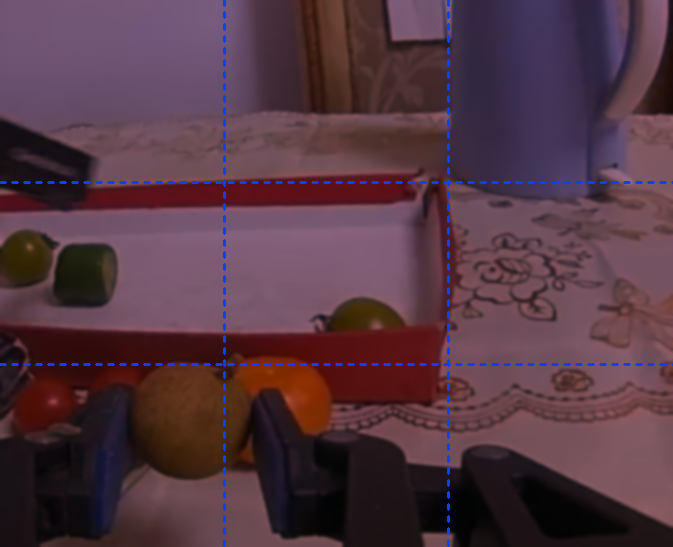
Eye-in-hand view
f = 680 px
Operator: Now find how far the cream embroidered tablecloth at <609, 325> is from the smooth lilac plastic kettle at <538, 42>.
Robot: 22.6 cm
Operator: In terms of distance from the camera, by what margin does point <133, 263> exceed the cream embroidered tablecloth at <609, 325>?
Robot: 9.2 cm
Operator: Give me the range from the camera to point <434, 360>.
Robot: 26.8 cm
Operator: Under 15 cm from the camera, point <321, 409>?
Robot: no
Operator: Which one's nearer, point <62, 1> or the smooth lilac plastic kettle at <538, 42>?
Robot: the smooth lilac plastic kettle at <538, 42>
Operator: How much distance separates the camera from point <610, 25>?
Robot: 44.6 cm
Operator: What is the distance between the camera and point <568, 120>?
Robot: 46.7 cm
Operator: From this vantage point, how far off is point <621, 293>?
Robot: 34.7 cm
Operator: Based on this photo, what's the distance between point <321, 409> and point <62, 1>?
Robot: 100.6 cm
